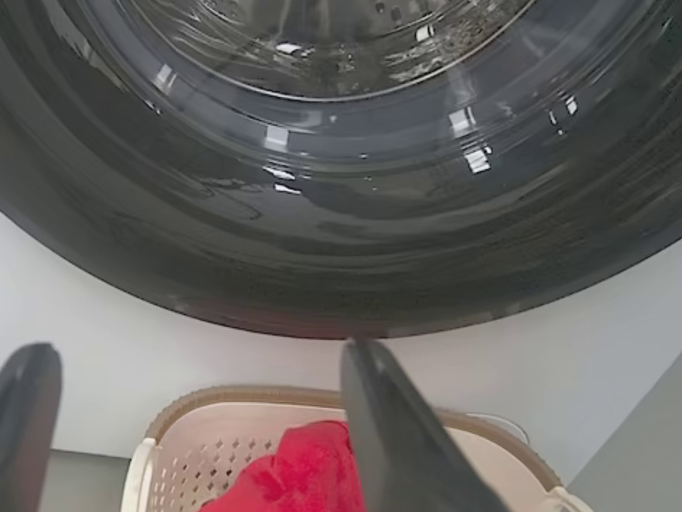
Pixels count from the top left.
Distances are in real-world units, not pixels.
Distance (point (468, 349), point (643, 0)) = 0.237 m
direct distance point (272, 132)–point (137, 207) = 0.088 m
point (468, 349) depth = 0.510 m
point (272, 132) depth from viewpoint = 0.405 m
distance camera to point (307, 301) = 0.428 m
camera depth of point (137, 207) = 0.387 m
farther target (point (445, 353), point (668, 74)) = point (445, 353)
